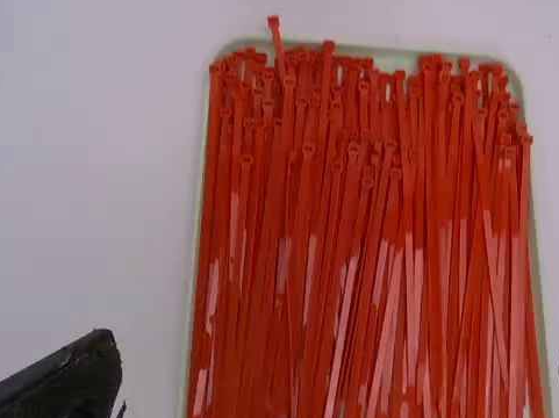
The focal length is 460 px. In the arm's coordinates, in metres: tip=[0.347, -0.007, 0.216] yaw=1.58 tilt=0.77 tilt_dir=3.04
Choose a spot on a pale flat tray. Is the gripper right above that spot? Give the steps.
Pale flat tray: at (527, 95)
Where the gripper would land: (306, 336)
Gap right in the image ≈ 0.193 m
Gap up in the image ≈ 0.201 m
Image right, in the arm's axes = (cos(yaw), sin(yaw)) = (cos(1.58), sin(1.58)) = (-0.009, 1.000)
Image up, in the arm's axes = (-sin(yaw), cos(yaw)) = (-1.000, -0.009)
Move = gap right * image right + gap up * image up = 0.193 * (-0.009, 1.000) + 0.201 * (-1.000, -0.009) = (-0.203, 0.191) m
Target = tip + move = (0.347, -0.007) + (-0.203, 0.191) = (0.144, 0.184) m
Distance to move = sqrt((-0.203)^2 + 0.191^2) = 0.279 m
Lined up (within 0.02 m)? 0.279 >= 0.02, so no
